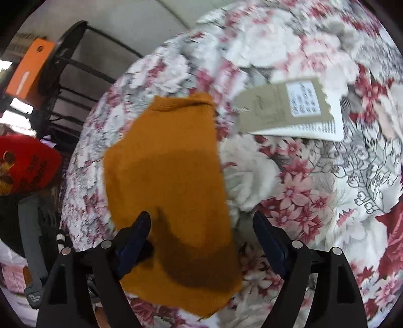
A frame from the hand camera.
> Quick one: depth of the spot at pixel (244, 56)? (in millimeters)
133 millimeters.
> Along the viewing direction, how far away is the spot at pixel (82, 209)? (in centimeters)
35 centimeters.
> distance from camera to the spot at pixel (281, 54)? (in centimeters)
11 centimeters.
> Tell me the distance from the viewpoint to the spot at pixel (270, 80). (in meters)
0.12 meters.
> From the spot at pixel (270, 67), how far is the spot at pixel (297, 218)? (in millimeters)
146 millimeters.
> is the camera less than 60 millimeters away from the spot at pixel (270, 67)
No.
